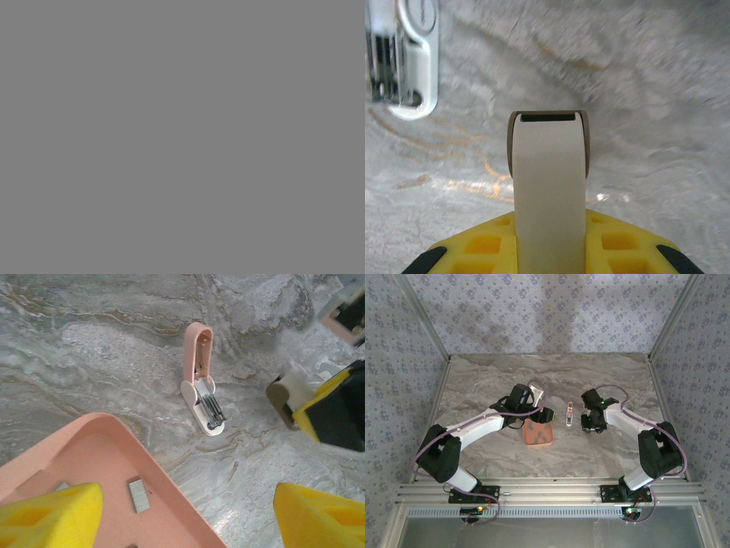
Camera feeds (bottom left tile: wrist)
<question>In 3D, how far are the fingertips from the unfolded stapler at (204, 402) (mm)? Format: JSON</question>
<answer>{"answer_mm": 145}</answer>
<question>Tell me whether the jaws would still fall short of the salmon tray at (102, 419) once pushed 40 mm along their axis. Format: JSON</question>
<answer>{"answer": true}</answer>
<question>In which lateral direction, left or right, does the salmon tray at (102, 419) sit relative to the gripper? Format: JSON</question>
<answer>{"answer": "left"}</answer>
